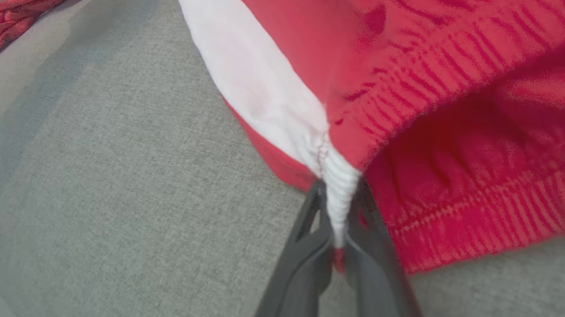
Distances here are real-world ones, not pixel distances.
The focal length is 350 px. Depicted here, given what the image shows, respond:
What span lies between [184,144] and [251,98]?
0.123ft

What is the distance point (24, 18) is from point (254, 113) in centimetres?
38.2

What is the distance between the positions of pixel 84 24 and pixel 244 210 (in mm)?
259

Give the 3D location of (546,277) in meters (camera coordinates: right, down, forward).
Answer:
(0.060, 0.027, 0.072)

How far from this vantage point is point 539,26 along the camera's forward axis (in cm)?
8.1

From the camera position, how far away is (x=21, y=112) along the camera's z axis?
268mm

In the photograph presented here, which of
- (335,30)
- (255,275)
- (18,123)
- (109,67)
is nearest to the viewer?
(255,275)

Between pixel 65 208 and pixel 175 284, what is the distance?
3.55 inches

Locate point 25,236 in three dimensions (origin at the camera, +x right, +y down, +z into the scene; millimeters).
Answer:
(-127, 39, 191)

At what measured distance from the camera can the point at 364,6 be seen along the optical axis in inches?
4.73

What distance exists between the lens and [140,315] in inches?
5.09

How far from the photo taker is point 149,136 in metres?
0.174

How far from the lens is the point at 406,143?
9.8cm

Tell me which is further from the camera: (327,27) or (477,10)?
(327,27)

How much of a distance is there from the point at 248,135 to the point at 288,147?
2.3 cm

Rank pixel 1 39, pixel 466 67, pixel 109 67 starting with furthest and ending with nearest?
pixel 1 39, pixel 109 67, pixel 466 67

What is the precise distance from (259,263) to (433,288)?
2.09 inches

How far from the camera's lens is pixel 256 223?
120 mm

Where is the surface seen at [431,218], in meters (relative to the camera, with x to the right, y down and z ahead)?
(0.041, 0.017, 0.092)

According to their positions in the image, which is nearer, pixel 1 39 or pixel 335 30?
pixel 335 30

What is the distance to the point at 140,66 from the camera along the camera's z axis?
0.212m

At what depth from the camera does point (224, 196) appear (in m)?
0.133
